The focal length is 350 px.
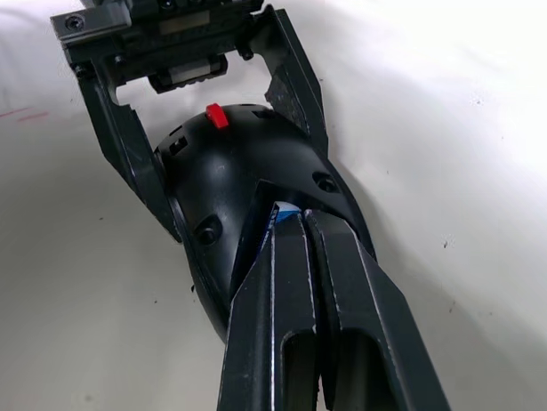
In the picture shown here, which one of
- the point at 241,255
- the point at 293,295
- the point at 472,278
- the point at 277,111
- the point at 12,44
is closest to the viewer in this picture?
the point at 293,295

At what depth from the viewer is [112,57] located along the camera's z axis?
12.6 centimetres

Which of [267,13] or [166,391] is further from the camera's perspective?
[267,13]

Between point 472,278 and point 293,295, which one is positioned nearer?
point 293,295

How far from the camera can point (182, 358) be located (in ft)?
0.372

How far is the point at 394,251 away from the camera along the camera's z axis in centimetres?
13.2

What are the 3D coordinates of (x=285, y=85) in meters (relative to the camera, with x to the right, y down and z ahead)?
(0.005, -0.049, 0.145)

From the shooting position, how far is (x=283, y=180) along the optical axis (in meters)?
0.114

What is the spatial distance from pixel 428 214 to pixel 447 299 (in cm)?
3.5

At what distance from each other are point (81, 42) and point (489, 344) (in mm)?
164

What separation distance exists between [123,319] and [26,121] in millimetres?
132

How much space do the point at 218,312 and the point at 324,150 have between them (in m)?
0.073

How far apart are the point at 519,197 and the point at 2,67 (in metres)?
0.293

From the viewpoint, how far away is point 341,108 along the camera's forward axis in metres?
0.180

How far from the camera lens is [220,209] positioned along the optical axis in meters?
0.112

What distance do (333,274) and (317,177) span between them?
6.1 cm

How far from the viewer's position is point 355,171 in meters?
0.154

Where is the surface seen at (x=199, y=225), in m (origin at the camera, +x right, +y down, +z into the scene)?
(-0.024, 0.006, 0.113)

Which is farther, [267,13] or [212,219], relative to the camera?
[267,13]

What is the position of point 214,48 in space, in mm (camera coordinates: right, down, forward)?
(-26, -69, 154)

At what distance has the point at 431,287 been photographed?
123 mm

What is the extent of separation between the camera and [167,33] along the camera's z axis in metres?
0.133

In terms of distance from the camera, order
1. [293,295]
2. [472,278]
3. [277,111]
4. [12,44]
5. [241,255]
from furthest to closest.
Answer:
[12,44] → [277,111] → [472,278] → [241,255] → [293,295]
